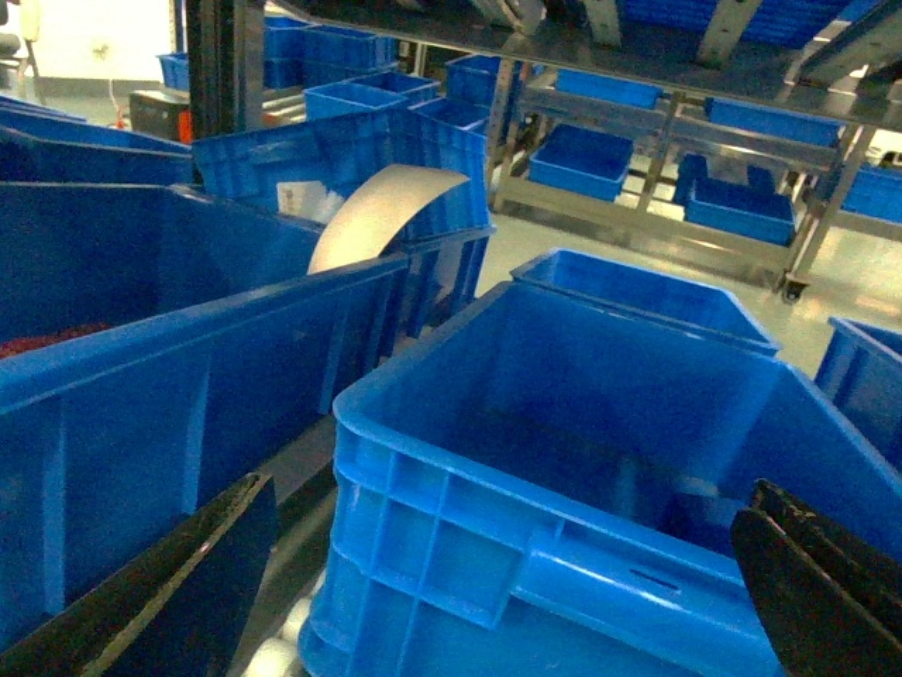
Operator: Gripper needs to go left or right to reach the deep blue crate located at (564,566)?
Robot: Right
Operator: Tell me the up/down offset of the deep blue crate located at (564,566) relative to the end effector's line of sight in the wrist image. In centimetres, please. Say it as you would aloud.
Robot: Thirteen centimetres down
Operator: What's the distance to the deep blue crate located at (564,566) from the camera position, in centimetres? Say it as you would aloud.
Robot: Twenty-four centimetres
